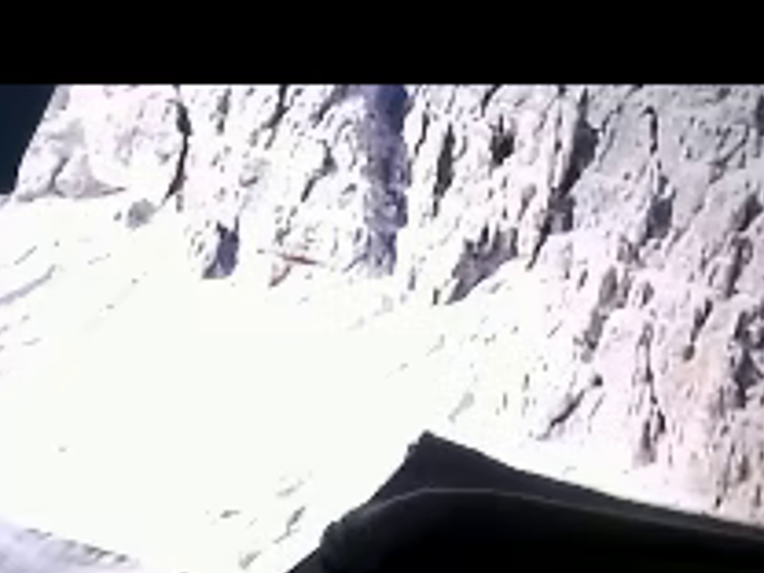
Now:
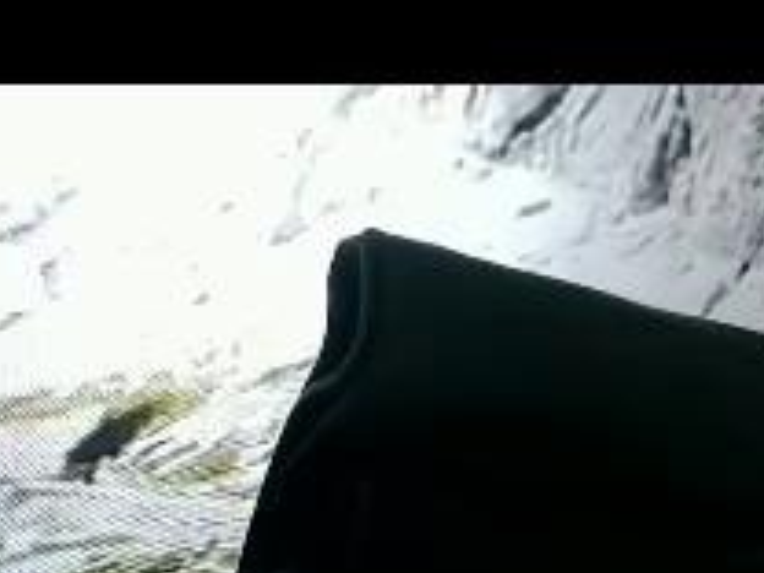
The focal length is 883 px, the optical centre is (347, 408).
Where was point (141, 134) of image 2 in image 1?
[304, 434]
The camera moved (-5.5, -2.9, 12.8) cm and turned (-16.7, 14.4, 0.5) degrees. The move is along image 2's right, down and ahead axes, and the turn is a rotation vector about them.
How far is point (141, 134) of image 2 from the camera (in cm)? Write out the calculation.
Match in image 1: (304, 434)
Lens distortion: small
With the camera's turn undone = (304, 434) rotated by (16.7, -14.4, -0.5) degrees = (65, 166)
Shift in x = 65 - 141 = -76 px
Pixels from centre = 65 - 347 = -282 px
Depth = (focal length × move right - pixels from centre × move ahead) / shift = (883 × (-5.5) - (-282) × 12.8) / (-76) = (-4856.5 - (-3609.6)) / (-76) = -1246.9 / (-76) = 16.4 cm
